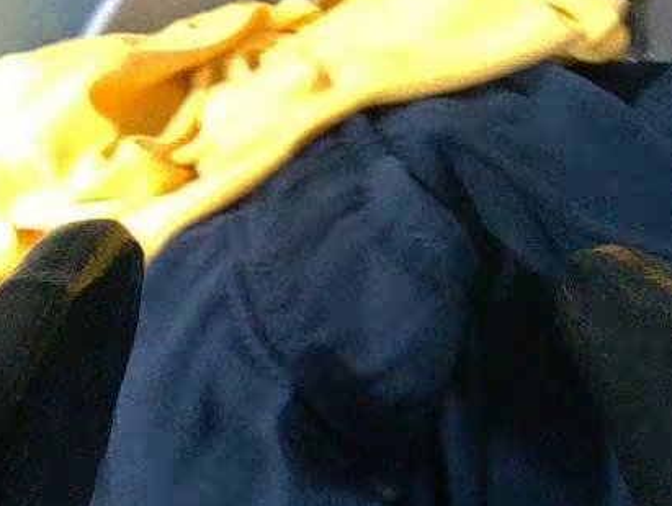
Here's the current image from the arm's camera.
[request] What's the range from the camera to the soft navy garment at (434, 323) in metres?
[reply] 0.123
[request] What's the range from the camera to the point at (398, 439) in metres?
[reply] 0.121
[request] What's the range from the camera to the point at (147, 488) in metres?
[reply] 0.132
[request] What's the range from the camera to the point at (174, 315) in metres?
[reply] 0.146
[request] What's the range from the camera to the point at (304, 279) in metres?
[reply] 0.137
